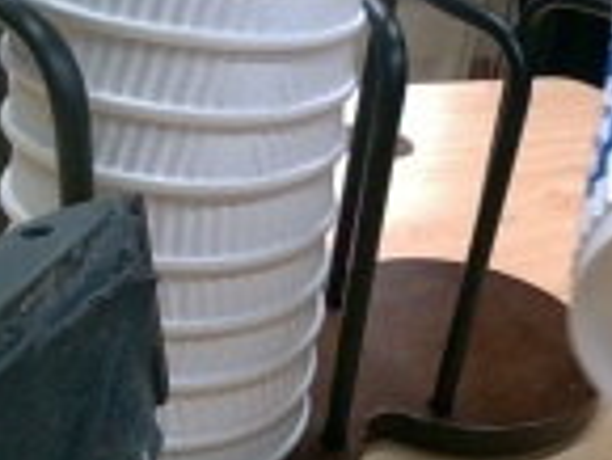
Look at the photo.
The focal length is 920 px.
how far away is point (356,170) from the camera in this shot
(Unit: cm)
23.5 cm
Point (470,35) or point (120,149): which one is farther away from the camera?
point (470,35)
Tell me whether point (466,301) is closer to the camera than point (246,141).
no
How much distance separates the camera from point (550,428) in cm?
27.9 cm
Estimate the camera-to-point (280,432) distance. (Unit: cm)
24.9 cm
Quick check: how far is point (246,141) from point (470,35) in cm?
191.1 cm
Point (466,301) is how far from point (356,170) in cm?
5.5 cm
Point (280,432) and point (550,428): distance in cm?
8.8 cm
